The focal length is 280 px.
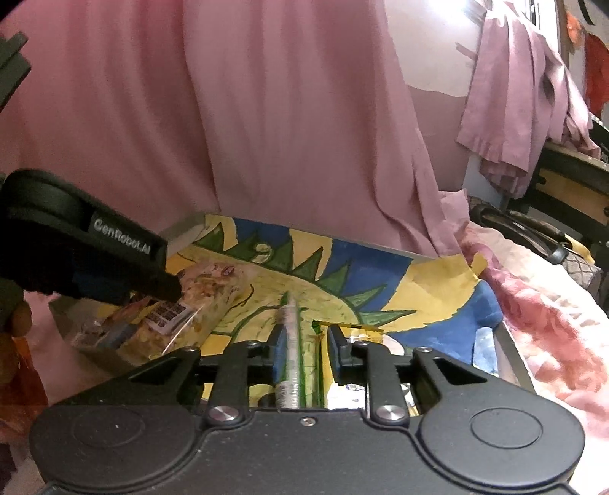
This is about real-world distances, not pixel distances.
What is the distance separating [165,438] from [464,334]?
25.7cm

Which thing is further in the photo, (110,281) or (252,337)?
(252,337)

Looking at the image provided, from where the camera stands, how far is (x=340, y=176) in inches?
14.96

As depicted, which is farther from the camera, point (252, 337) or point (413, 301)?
point (413, 301)

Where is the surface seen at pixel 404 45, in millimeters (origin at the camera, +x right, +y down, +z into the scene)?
(177, -400, 388)

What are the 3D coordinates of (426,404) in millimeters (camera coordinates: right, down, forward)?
(34, 40, 68)

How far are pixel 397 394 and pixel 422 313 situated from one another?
22.6cm

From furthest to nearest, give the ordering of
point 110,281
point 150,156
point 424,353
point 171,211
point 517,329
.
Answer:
point 171,211 → point 150,156 → point 517,329 → point 110,281 → point 424,353

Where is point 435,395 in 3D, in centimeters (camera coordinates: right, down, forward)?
(3.3, 3.5, 6.3)

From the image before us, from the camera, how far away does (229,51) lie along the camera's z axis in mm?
263

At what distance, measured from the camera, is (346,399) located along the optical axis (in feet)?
0.490

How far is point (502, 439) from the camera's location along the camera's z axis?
0.040 m

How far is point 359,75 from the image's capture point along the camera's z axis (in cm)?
30.0

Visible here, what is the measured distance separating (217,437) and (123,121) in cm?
36.6

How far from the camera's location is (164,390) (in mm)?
61

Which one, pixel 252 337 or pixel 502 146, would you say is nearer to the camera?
pixel 252 337

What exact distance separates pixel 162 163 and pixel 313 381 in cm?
31.3

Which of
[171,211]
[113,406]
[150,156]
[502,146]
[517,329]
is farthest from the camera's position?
[502,146]

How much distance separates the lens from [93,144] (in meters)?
0.251

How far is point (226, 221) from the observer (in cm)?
35.7

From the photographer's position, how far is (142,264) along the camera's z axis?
111 mm

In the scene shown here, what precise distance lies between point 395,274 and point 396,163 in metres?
0.145

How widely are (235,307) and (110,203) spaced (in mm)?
223
